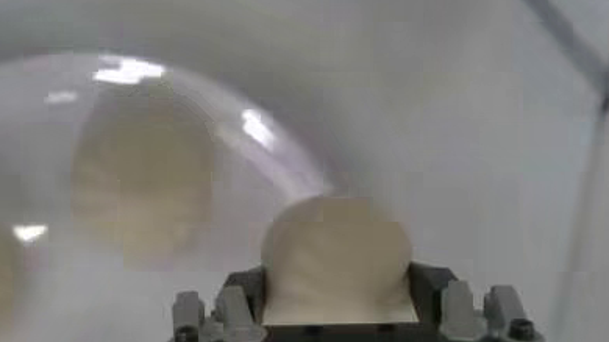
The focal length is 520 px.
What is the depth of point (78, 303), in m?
0.301
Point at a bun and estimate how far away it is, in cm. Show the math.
Location: (338, 252)
Endpoints: (263, 261), (409, 257)
Size in pixels = sqrt((409 - 263)^2 + (261 - 257)^2) = 146 px
Real size ≈ 6.6 cm
Distance from the camera = focal length * real size / size in pixels = 520 * 6.6 / 146 = 23.5 cm
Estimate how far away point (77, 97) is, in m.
0.292
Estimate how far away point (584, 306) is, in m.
0.411
